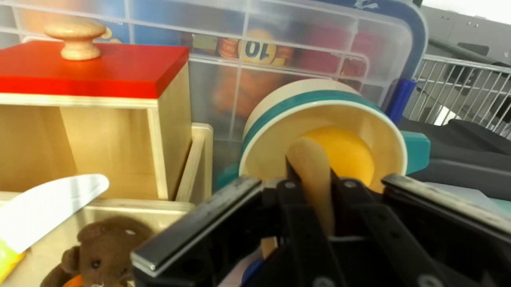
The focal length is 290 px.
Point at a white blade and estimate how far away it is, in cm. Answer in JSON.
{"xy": [54, 209], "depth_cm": 16.4}
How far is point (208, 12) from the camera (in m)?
0.219
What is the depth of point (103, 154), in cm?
26.7
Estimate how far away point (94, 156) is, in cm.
26.7
